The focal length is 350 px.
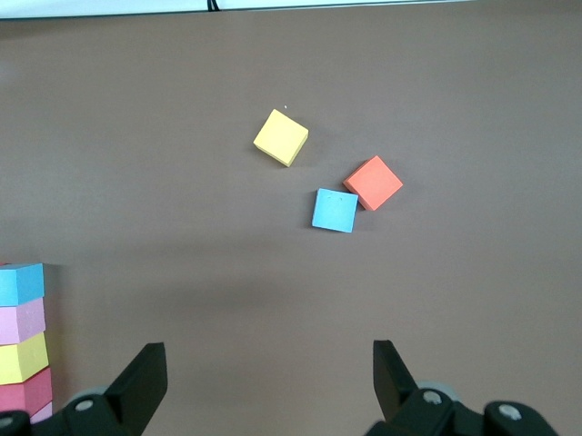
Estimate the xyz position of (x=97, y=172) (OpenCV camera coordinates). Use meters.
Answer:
(-0.335, -0.081, 0.599)

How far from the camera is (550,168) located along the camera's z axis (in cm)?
58.1

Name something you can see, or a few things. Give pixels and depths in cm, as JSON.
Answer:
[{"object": "yellow cube", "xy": [281, 138], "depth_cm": 52.9}, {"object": "orange cube", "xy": [373, 182], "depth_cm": 53.1}, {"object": "loose light blue cube", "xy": [335, 209], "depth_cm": 53.7}]

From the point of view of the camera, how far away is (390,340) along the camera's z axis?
601 millimetres

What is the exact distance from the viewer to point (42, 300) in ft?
2.00

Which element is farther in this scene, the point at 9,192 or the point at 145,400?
the point at 9,192

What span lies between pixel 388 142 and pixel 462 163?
0.13 m

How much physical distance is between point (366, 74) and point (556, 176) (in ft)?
1.18

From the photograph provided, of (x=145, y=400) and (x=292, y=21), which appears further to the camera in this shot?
(x=292, y=21)

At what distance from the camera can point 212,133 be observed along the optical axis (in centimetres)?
59.1

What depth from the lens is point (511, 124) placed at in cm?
58.0

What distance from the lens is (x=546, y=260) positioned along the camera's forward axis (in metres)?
0.59

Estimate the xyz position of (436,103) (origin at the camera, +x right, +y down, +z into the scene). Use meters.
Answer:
(0.237, -0.193, 0.581)

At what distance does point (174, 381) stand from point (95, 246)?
0.27m

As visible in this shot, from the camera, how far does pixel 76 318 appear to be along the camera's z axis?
24.12 inches

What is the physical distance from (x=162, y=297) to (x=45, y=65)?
442 mm

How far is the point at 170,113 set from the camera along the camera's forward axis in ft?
1.94
